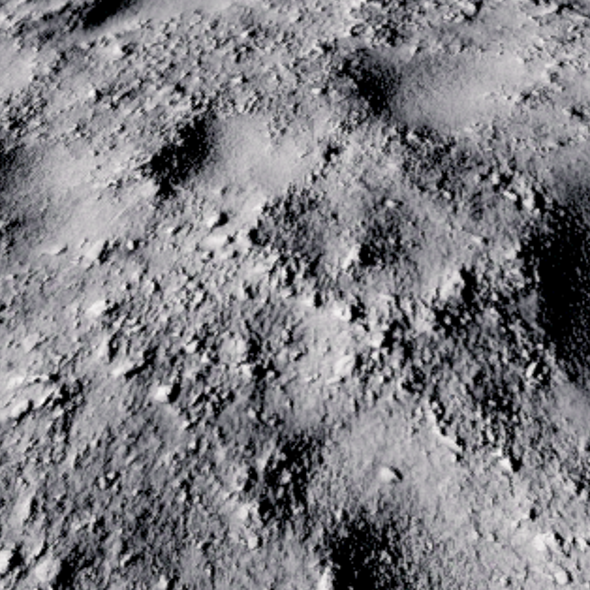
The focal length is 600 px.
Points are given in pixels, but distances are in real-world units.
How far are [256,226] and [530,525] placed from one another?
1627 millimetres

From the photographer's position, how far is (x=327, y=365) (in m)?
2.09

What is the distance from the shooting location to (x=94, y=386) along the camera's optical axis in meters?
2.11

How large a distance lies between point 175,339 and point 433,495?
1.08 meters

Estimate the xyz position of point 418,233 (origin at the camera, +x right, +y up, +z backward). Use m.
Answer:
(0.51, 0.25, -2.52)

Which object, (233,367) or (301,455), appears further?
(233,367)

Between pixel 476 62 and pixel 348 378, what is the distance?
2.34 meters

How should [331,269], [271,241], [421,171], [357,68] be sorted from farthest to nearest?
[357,68]
[421,171]
[271,241]
[331,269]

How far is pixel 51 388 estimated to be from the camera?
212 centimetres

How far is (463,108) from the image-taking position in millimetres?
3184

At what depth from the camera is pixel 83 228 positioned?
2794 millimetres

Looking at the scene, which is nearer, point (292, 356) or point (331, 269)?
point (292, 356)

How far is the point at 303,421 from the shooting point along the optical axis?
1936 mm

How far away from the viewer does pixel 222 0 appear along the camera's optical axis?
14.9ft

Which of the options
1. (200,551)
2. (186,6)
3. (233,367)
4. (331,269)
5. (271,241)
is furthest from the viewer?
(186,6)

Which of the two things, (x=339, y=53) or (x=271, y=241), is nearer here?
(x=271, y=241)

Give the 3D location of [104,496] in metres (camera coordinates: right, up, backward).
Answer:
(-0.58, -0.62, -1.80)

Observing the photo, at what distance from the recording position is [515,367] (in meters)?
2.00

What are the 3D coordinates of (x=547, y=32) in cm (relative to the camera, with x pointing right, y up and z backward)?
(151, 156, -368)

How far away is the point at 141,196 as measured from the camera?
2925 mm

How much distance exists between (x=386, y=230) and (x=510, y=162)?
735 millimetres

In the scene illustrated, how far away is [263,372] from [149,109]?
6.80 feet

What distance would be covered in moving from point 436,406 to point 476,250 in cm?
78
